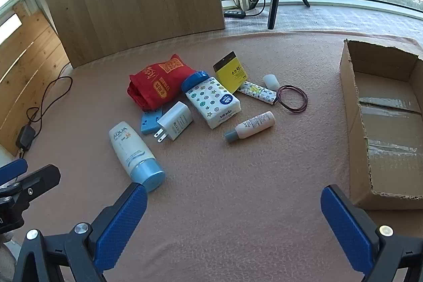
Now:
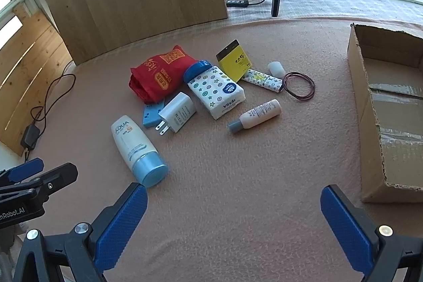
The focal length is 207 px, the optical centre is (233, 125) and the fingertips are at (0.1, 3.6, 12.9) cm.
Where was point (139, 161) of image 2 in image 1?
[137, 167]
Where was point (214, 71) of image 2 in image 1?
[211, 82]
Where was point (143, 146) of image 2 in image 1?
[141, 152]
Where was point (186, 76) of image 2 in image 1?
[184, 86]
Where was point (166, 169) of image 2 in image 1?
[163, 175]
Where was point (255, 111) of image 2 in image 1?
[250, 122]
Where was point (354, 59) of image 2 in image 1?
[346, 74]
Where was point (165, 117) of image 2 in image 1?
[163, 125]
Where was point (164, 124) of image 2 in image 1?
[162, 132]
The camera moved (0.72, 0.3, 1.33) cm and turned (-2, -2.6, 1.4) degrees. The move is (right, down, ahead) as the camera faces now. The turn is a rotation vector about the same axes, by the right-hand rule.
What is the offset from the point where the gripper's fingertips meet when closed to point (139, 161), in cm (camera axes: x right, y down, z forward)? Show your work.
In image 1: (137, 167)
Lens distortion: too large to triangulate
Depth ≈ 24.1 cm
Right of the camera ≈ -11.9 cm
Down from the camera ≈ 4.6 cm
From the fingertips = (right, down, depth) − fingertips = (-11.9, 4.6, 24.1) − (0.1, 3.6, 12.9) = (-12.0, 1.0, 11.2) cm
Would closing now pinch that exact spot? no
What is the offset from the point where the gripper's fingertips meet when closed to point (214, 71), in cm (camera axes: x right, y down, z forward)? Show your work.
In image 1: (211, 82)
Lens distortion: small
Without the rotation = (211, 82) rotated by (2, 2.6, -1.4) degrees = (219, 75)
Parallax in x = 219 − 214 = 5 px, too small to triangulate
Depth ≈ 30.6 cm
Right of the camera ≈ -2.9 cm
Down from the camera ≈ -8.3 cm
From the fingertips = (right, down, depth) − fingertips = (-2.9, -8.3, 30.6) − (0.1, 3.6, 12.9) = (-3.0, -11.9, 17.7) cm
Would closing now pinch that exact spot? no
